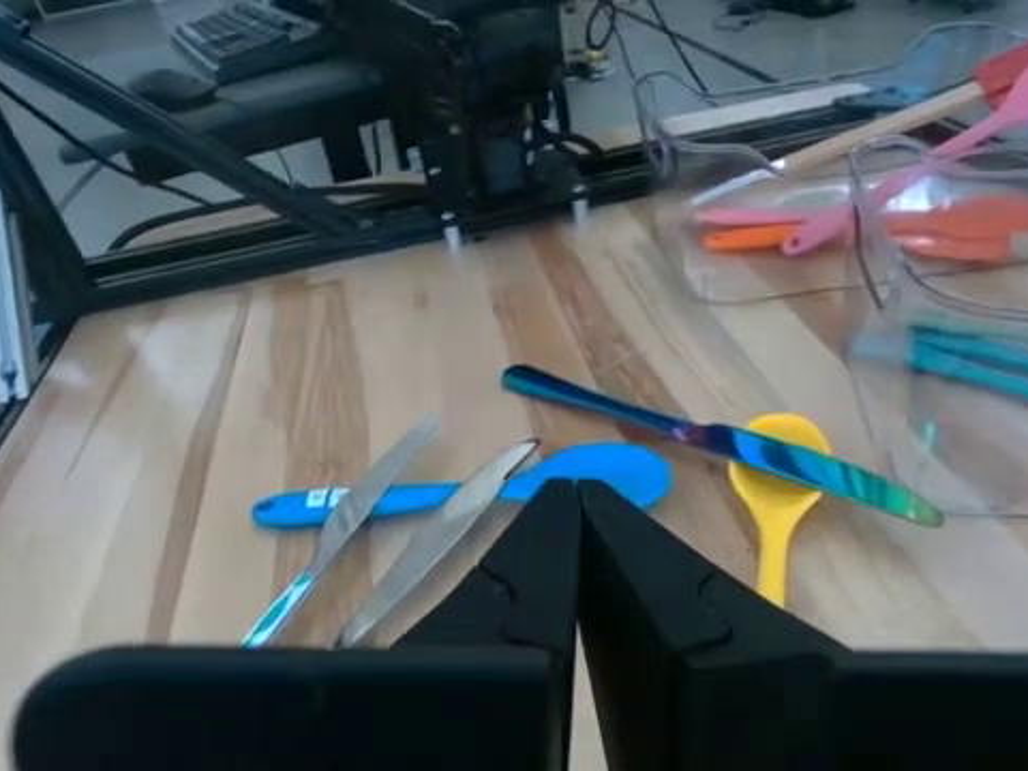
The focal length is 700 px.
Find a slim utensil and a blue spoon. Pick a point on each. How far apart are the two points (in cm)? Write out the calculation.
Slim utensil: pixel (797, 463), depth: about 30.5 cm
Blue spoon: pixel (622, 463), depth: about 32.7 cm
Offset across the image: about 7.4 cm
Depth offset = 32.7 - 30.5 = 2.2 cm
Straight-line distance = sqrt(offset across the image^2 + depth offset^2) = sqrt(7.4^2 + 2.2^2) = 7.7 cm
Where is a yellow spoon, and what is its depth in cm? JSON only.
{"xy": [778, 500], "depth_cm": 29.9}
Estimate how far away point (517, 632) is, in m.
0.061
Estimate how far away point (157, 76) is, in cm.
75.3
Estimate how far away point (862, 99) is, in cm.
64.1
